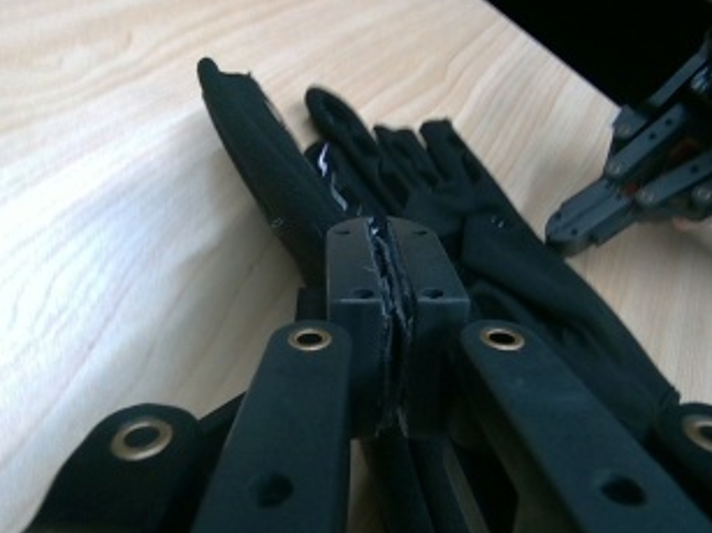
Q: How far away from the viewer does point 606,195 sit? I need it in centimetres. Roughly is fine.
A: Around 25 cm.
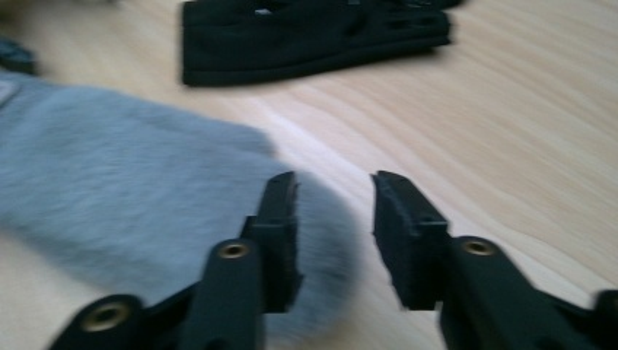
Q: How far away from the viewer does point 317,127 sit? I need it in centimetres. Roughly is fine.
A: Around 19 cm.
